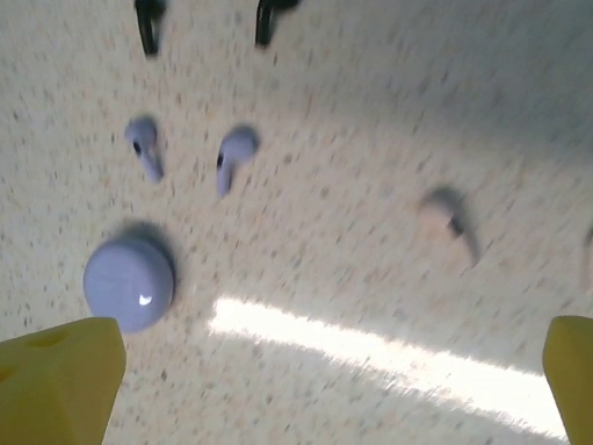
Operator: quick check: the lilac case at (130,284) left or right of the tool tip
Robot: Left
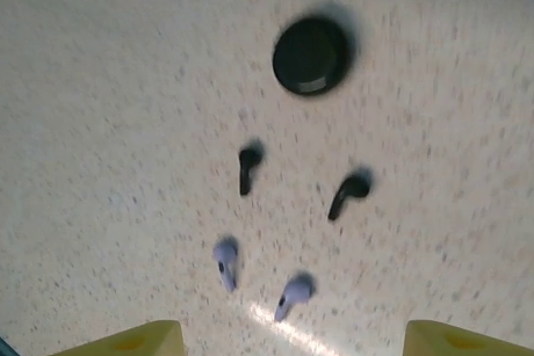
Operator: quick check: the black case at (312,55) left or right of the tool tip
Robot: Right
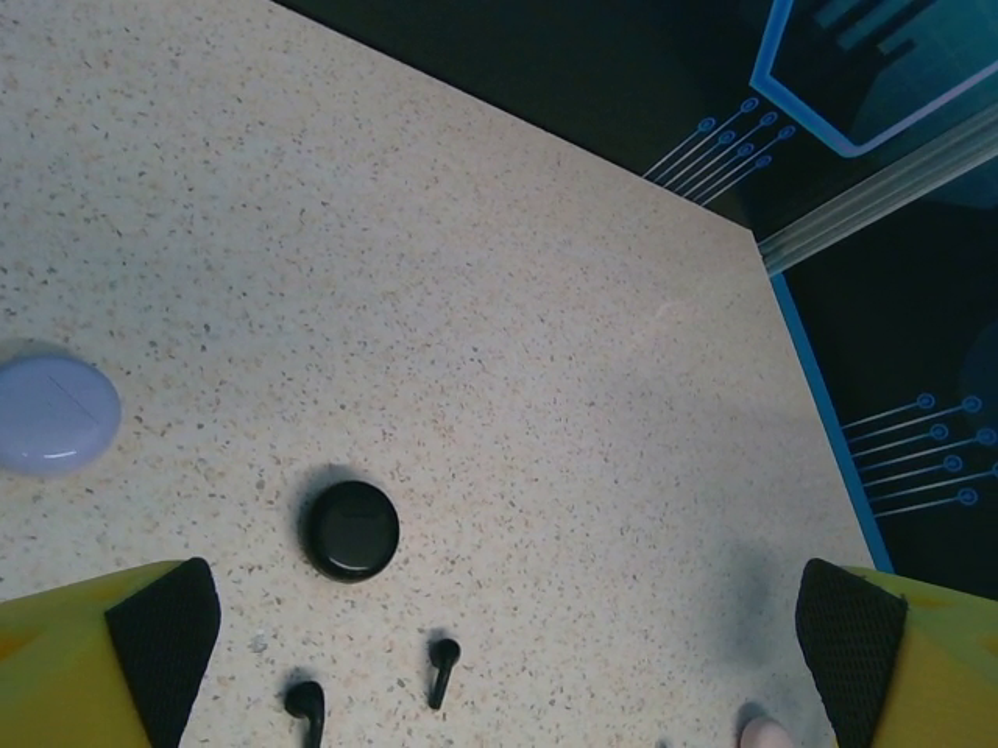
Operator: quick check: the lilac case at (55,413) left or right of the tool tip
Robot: Left
